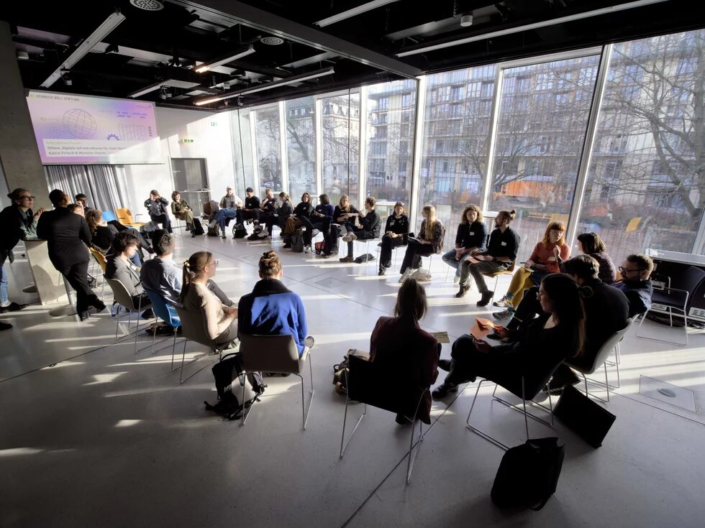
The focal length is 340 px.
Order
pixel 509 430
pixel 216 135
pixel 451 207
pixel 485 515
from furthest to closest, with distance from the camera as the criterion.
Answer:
pixel 216 135, pixel 451 207, pixel 509 430, pixel 485 515

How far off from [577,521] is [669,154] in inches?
185

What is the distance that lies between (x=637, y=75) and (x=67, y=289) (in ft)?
25.7

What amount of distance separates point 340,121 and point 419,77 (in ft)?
9.10

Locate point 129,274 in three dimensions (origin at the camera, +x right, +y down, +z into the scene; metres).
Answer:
(-2.32, 0.10, 3.50)

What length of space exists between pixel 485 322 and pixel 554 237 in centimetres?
195

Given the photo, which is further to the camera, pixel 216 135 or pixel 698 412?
pixel 216 135

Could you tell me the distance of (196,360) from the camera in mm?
3229

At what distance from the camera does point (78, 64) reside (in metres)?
6.54

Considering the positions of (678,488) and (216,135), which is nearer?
(678,488)

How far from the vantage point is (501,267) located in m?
4.45

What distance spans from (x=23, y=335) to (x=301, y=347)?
3440 mm

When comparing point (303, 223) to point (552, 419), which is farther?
point (303, 223)

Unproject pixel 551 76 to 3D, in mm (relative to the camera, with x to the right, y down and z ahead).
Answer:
(2996, -2828, 5062)

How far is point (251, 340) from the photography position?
7.10 ft

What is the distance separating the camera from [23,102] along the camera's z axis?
4613 millimetres

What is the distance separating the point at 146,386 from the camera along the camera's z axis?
285 centimetres

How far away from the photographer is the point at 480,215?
16.4 feet

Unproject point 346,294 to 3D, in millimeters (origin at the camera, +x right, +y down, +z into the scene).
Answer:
(-88, 443, 4816)

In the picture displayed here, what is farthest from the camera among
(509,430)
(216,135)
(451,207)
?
(216,135)

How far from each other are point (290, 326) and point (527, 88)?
5.40m

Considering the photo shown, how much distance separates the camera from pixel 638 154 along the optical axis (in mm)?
4500

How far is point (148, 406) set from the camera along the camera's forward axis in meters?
2.63
